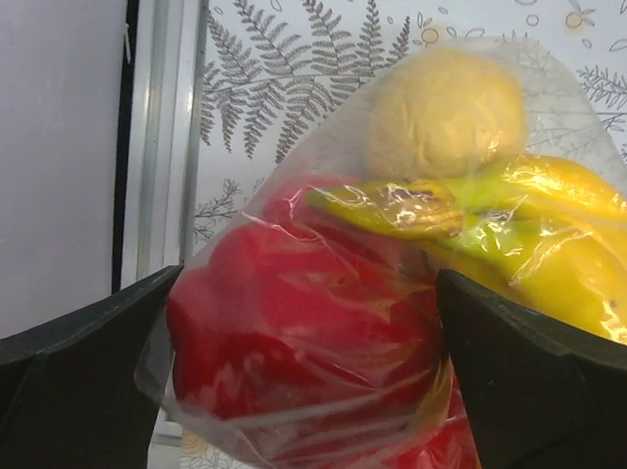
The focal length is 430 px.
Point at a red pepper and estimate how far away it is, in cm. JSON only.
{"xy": [307, 343], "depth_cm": 11.4}
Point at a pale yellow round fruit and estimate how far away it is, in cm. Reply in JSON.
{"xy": [449, 108], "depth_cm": 18.3}
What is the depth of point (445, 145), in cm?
17.8
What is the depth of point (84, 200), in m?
0.254
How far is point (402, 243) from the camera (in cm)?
13.7
